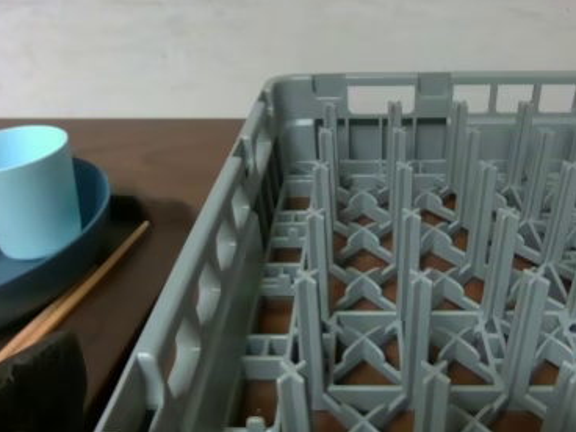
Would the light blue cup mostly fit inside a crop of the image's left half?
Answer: yes
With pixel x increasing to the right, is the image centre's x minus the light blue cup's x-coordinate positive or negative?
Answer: positive
